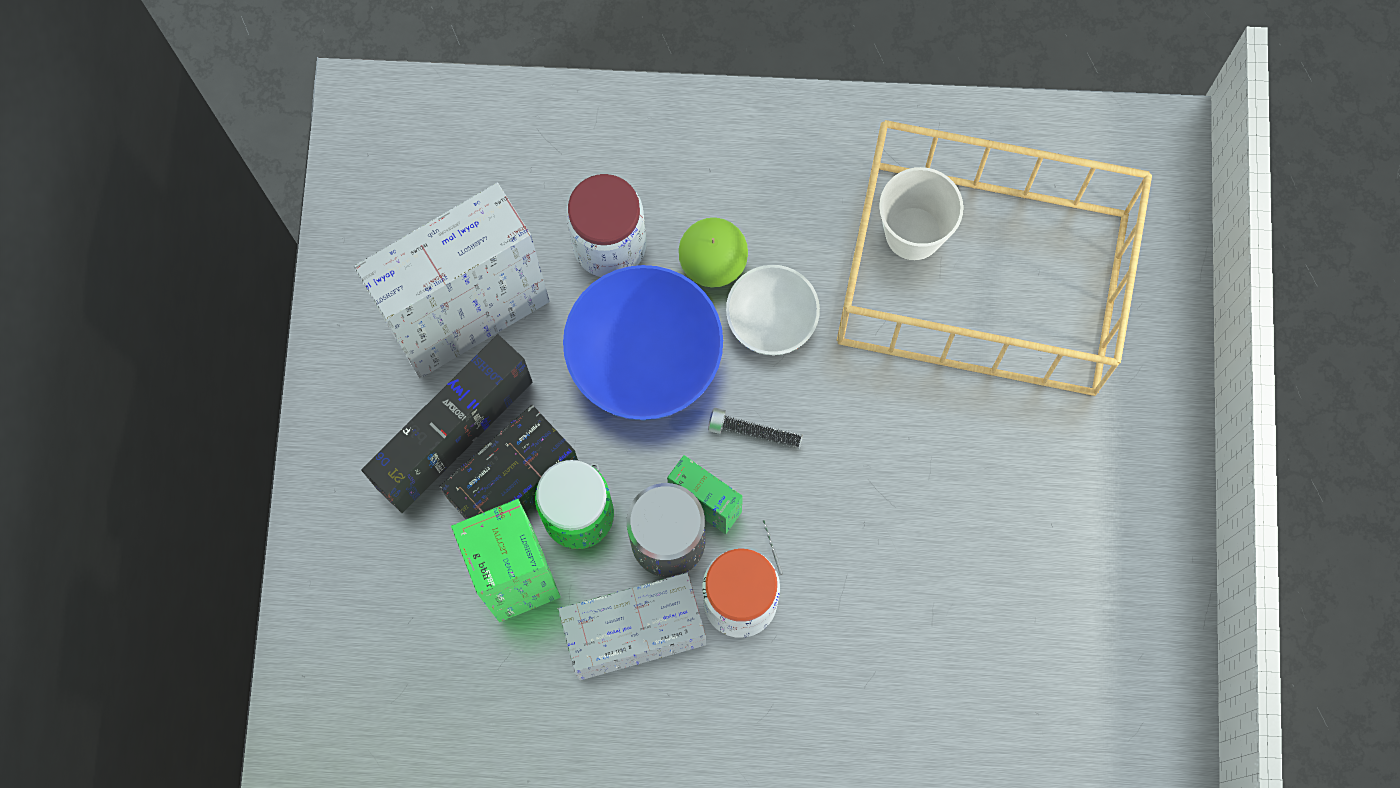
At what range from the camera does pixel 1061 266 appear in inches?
81.16

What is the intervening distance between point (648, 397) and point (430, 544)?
0.263 m

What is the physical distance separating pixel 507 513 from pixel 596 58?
4.161ft

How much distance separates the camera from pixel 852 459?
201.3 centimetres

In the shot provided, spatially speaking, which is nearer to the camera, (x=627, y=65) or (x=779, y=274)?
(x=779, y=274)

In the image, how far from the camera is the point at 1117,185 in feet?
6.832

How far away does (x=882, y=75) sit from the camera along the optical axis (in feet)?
9.572

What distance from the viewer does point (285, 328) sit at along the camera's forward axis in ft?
8.997

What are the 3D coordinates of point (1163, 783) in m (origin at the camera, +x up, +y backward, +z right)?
(-0.375, -1.932, 0.446)

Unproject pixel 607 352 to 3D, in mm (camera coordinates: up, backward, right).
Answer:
(42, -2037, -94)

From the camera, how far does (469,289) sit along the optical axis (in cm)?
188.7

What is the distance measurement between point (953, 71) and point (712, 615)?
1274mm

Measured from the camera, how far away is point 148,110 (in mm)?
2079

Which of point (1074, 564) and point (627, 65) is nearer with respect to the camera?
point (1074, 564)

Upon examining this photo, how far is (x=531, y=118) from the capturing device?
2.107 m

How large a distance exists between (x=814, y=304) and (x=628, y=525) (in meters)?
0.314
